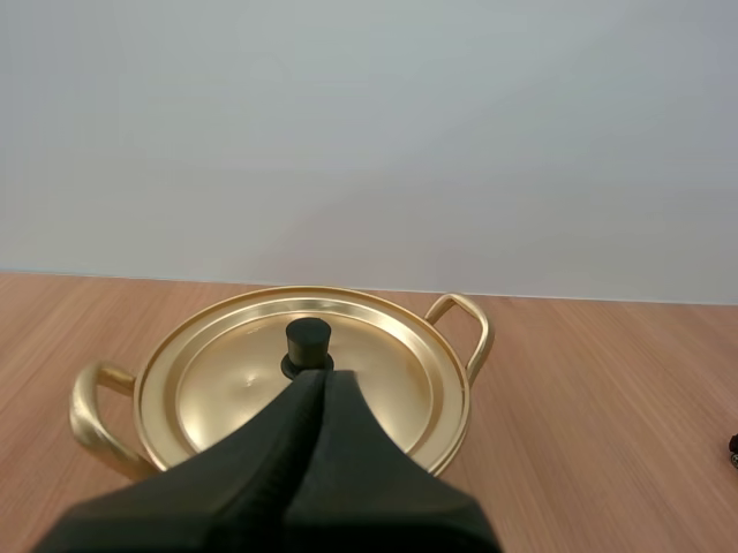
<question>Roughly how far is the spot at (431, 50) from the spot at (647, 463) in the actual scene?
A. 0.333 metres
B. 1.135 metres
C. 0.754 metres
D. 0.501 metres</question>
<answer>A. 0.333 metres</answer>
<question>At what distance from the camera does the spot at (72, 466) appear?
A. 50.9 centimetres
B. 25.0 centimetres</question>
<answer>B. 25.0 centimetres</answer>
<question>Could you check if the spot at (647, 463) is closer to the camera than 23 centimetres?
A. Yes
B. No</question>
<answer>B. No</answer>
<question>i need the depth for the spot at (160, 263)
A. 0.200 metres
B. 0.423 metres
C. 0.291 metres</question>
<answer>B. 0.423 metres</answer>
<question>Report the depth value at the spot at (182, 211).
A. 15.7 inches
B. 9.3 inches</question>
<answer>A. 15.7 inches</answer>
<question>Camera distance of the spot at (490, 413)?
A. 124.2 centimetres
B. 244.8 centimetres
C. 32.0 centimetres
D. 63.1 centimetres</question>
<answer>C. 32.0 centimetres</answer>
